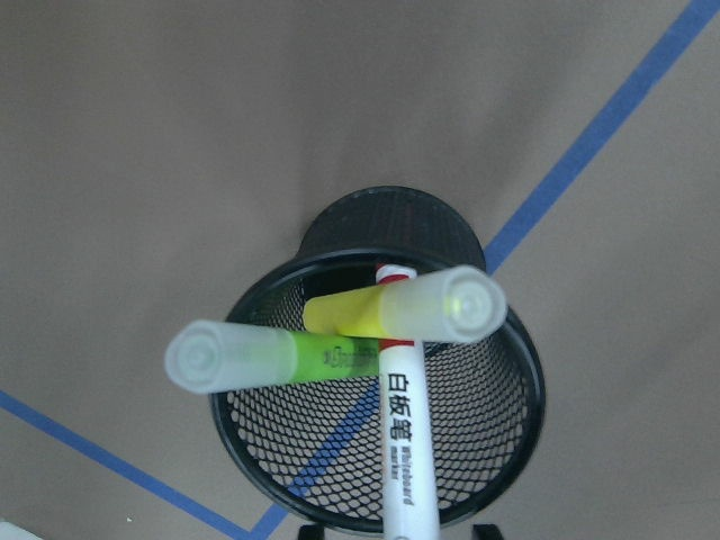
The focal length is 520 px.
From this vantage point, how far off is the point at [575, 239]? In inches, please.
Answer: ~8.4 inches
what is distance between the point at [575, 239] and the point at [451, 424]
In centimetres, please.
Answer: ~9.3 centimetres
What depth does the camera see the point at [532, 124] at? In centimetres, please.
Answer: ~20.1 centimetres
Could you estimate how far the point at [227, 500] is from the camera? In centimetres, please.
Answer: ~28.0 centimetres
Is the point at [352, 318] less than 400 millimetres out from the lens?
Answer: Yes
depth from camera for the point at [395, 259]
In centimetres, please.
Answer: ~12.6 centimetres
